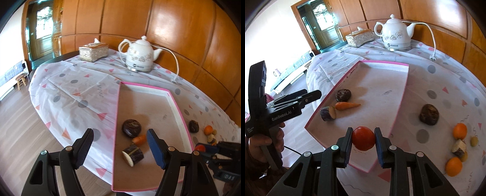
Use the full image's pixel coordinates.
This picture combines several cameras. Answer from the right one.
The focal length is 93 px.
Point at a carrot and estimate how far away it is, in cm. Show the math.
Pixel: (347, 105)
Edge pixels: (334, 106), (360, 104)
Apparent size = sqrt((360 - 334)**2 + (106 - 104)**2) = 26 px
True size ~ 6.7 cm
Distance from the camera = focal length * true size / apparent size = 93 * 6.7 / 26 = 24.0 cm
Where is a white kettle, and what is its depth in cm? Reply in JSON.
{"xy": [396, 34], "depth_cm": 30.2}
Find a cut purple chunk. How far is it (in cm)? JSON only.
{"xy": [328, 113], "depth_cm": 19.8}
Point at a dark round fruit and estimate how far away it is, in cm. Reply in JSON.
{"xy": [343, 94], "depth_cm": 23.3}
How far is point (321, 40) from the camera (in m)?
3.01
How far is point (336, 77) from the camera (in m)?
0.34
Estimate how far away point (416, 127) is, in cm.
16.3
